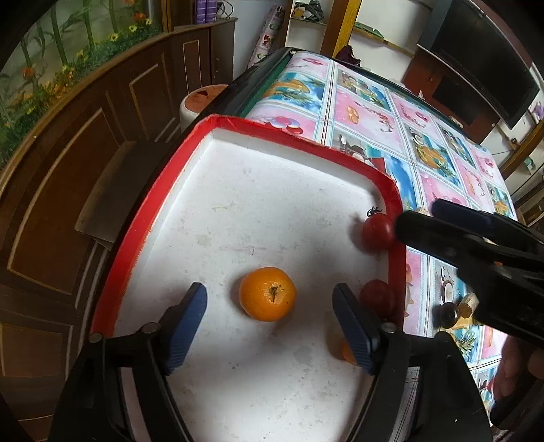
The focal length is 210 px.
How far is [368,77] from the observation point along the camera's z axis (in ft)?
1.311

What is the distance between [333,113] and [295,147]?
5.25 inches

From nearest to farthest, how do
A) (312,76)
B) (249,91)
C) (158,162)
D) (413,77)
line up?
(249,91)
(312,76)
(158,162)
(413,77)

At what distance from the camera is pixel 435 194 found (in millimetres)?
226

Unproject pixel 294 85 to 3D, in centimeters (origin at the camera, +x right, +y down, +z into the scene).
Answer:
(4.0, -22.9, 27.3)

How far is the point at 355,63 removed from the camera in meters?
0.969

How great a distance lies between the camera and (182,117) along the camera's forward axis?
23.13 inches

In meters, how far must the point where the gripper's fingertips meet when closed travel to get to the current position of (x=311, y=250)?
0.049

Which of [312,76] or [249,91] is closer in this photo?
[249,91]

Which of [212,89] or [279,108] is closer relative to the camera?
[279,108]

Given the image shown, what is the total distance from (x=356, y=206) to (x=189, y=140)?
16.3cm

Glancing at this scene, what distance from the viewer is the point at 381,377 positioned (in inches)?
1.90

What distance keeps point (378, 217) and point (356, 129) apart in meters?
0.167

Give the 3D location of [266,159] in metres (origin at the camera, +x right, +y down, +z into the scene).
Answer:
(-0.004, -0.068, 0.193)

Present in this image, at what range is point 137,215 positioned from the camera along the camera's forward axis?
11.8 cm

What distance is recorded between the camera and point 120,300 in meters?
0.110

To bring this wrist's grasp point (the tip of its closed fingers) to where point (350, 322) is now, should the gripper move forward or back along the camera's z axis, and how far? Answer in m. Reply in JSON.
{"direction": "back", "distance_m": 0.042}

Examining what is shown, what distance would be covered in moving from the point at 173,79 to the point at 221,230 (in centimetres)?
120.3

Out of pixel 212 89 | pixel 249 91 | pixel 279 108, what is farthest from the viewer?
pixel 212 89

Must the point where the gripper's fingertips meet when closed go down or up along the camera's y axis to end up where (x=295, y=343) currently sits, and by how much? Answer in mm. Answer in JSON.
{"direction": "down", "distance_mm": 43}

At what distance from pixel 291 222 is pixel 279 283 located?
2.51 inches

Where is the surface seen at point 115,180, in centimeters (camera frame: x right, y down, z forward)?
(-45.8, -14.6, 48.6)

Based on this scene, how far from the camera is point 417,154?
263mm

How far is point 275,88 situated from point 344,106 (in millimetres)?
112

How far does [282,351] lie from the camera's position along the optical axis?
0.413 feet

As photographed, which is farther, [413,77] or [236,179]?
[413,77]

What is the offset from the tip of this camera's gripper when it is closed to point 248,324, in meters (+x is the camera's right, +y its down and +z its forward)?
(-0.014, 0.029, 0.000)
